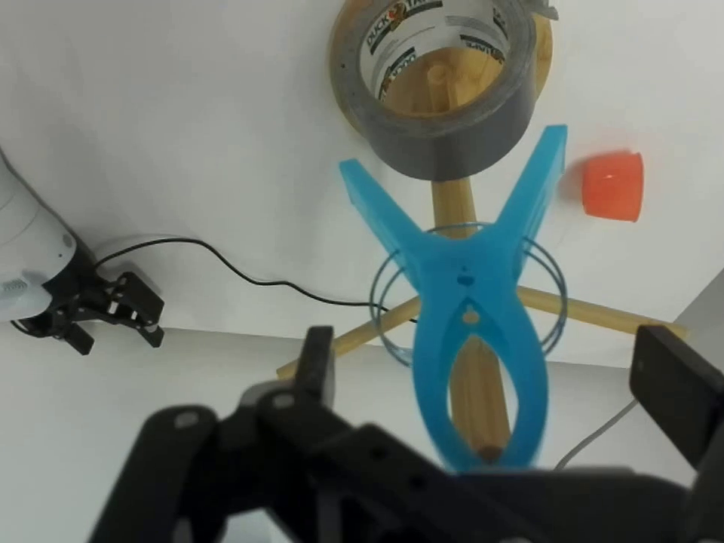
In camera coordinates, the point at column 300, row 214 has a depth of 54.5 centimeters.
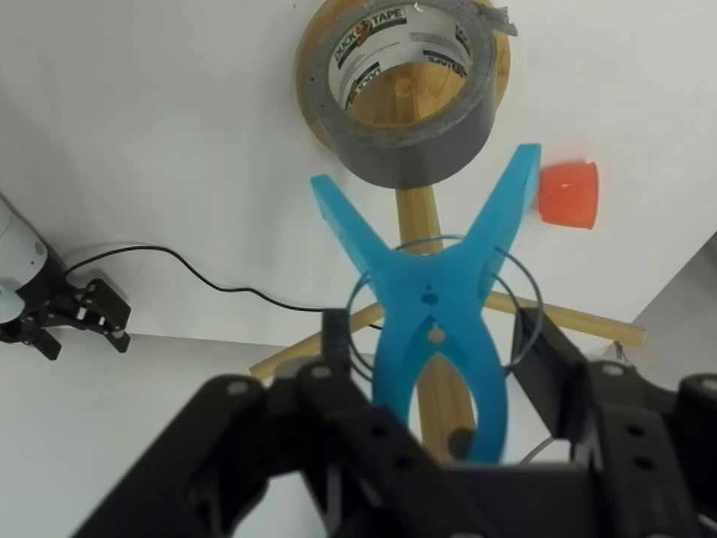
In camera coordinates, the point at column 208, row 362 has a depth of 69.8 centimeters.
